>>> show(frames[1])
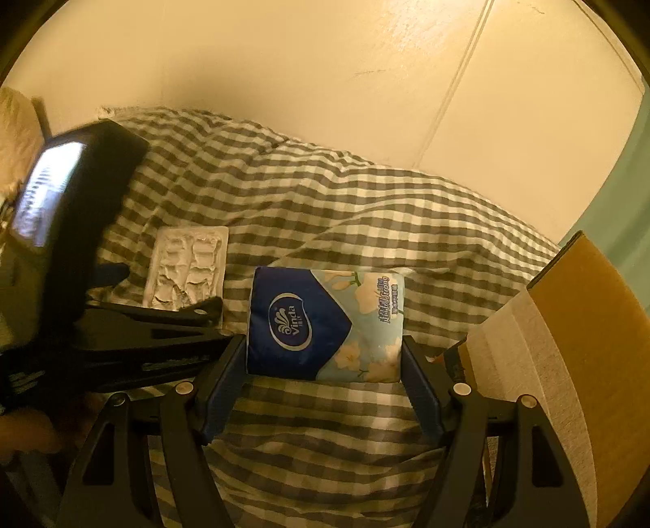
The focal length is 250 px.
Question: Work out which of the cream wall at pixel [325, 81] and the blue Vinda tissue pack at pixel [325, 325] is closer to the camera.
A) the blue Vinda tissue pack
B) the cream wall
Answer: A)

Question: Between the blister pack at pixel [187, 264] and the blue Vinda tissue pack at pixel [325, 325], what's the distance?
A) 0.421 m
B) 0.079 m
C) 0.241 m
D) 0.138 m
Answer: D)

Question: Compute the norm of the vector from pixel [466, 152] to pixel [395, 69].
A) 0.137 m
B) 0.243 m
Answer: A)

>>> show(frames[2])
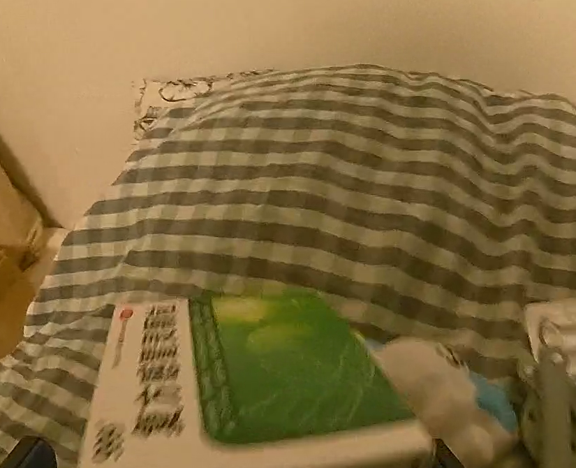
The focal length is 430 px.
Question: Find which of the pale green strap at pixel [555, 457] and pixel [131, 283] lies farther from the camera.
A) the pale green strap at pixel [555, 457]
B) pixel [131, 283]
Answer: B)

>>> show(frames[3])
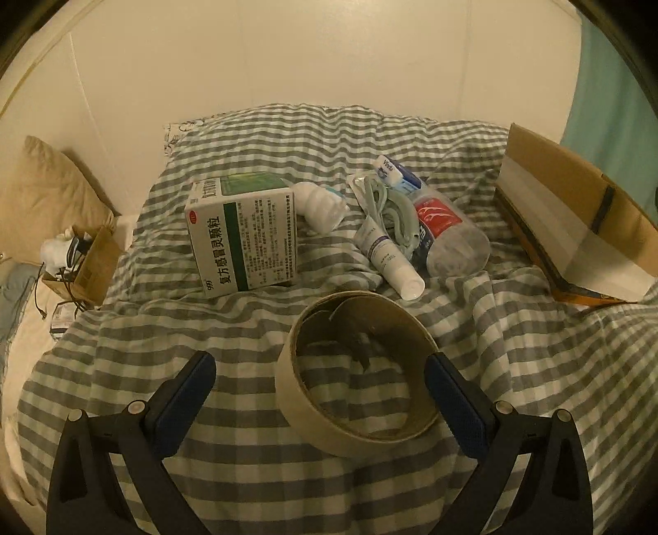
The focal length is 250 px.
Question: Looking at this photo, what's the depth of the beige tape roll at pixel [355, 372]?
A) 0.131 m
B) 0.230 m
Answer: A)

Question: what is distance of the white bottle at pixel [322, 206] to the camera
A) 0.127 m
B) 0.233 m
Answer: B)

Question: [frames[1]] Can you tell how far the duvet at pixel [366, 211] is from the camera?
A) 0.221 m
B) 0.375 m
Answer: A)

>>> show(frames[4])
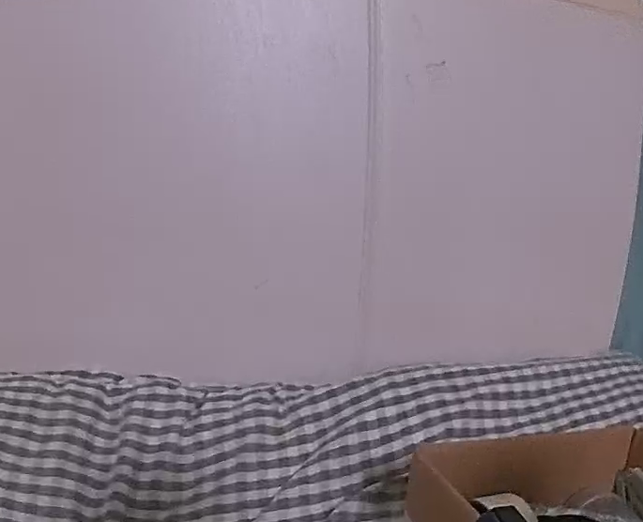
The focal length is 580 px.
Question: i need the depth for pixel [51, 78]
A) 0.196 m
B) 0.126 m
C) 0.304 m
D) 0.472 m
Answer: D)

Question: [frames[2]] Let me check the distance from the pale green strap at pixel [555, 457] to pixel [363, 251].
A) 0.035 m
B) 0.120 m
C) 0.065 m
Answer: B)

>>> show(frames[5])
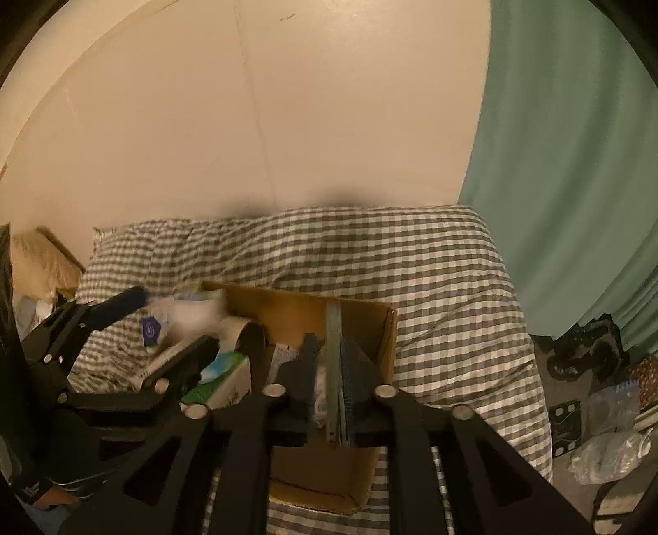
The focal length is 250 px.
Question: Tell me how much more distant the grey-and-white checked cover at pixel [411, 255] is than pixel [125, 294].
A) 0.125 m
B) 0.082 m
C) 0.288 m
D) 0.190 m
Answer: D)

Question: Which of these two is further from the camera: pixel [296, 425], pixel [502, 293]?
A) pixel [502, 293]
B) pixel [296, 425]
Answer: A)

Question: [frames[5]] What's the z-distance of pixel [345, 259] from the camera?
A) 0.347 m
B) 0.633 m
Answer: A)

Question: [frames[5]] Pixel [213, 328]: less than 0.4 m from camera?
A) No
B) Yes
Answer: B)

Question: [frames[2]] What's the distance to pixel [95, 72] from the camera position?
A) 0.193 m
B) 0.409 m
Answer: B)

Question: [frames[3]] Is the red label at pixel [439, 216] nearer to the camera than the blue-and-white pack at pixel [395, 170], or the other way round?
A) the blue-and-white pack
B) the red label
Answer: B)

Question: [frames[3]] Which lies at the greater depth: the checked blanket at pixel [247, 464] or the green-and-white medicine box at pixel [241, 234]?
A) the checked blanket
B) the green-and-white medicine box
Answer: B)

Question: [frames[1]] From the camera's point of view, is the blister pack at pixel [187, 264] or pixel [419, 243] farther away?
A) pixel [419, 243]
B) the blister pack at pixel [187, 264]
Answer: A)

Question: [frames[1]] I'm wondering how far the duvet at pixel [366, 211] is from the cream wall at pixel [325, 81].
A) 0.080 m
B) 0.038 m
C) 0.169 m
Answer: C)

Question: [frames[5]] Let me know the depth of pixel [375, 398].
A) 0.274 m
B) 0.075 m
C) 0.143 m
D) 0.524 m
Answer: B)

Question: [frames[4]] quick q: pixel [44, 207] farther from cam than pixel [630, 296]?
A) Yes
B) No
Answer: B)

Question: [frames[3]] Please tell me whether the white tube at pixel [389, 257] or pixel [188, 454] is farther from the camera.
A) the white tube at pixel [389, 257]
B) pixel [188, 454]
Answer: A)

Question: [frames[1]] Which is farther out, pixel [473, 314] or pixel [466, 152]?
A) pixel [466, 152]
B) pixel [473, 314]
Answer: A)

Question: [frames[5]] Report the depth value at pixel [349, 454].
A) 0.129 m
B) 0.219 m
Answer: B)

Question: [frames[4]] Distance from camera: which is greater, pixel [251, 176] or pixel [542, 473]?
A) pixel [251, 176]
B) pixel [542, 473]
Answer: A)

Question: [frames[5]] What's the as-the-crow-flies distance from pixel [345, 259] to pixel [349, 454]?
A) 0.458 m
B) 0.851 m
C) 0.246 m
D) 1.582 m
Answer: C)

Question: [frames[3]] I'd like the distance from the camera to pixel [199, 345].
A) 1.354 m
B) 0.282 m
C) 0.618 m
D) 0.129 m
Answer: D)

